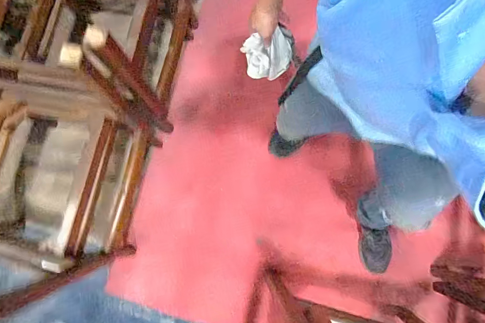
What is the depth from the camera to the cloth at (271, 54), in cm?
81.7
